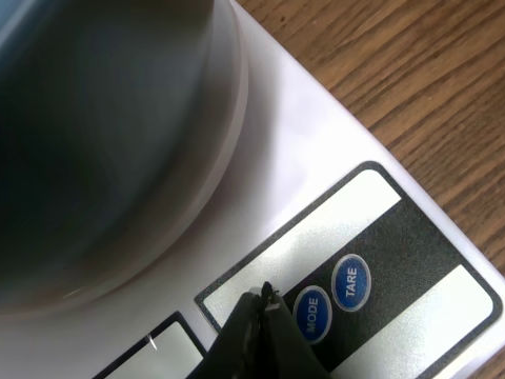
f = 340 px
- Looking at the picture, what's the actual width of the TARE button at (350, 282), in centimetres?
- 1.1 cm
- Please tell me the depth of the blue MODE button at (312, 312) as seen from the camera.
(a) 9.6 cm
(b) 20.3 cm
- a
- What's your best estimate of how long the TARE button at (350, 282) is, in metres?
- 0.016 m
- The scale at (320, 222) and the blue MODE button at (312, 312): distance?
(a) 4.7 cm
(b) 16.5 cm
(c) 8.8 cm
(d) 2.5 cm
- d
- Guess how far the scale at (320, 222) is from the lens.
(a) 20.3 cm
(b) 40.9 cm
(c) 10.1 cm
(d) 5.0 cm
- c
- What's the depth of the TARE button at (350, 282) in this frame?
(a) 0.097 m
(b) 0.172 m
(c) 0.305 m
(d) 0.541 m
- a
